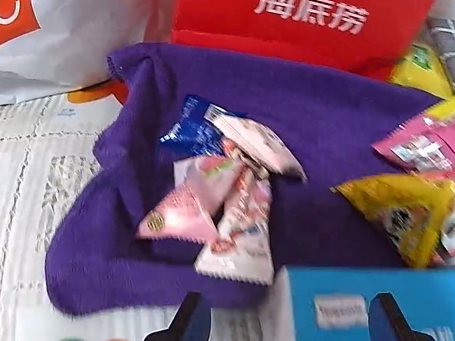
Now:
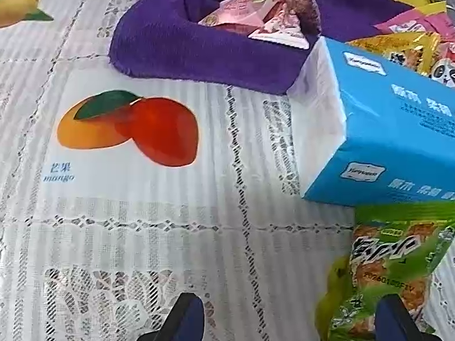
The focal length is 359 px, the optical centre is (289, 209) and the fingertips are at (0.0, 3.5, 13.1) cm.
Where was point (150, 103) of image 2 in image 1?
out of view
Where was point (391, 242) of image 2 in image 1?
out of view
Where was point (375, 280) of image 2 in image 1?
out of view
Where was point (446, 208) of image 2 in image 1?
out of view
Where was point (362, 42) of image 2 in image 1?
[357, 189]
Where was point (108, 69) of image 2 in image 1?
[52, 309]
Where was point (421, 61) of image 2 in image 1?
[429, 218]
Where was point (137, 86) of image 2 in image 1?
[86, 327]
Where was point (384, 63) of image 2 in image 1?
[369, 285]
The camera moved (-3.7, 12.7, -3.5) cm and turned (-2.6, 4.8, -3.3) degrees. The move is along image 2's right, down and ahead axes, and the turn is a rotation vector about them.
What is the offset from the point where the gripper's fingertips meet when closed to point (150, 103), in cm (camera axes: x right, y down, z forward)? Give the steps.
Same point in image 1: out of view, so can't triangulate
Depth by eye ≈ 19.5 cm
Right of the camera ≈ -8.3 cm
Down from the camera ≈ -6.3 cm
From the fingertips = (right, down, depth) - fingertips = (-8.3, -6.3, 19.5) - (0.0, 3.5, 13.1) = (-8.3, -9.8, 6.4) cm
Between the fingers? no
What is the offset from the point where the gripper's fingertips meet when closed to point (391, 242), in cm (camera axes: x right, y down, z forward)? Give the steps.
Same point in image 1: out of view, so can't triangulate
Depth by eye ≈ 16.4 cm
Right of the camera = (x - centre x) · depth / focal length = (391 - 289) · 16.4 / 359 = 4.7 cm
Down from the camera = (y - centre y) · depth / focal length = (242 - 209) · 16.4 / 359 = 1.5 cm
From the fingertips = (right, down, depth) - fingertips = (4.7, 1.5, 16.4) - (0.0, 3.5, 13.1) = (4.7, -2.0, 3.3) cm
Between the fingers? no
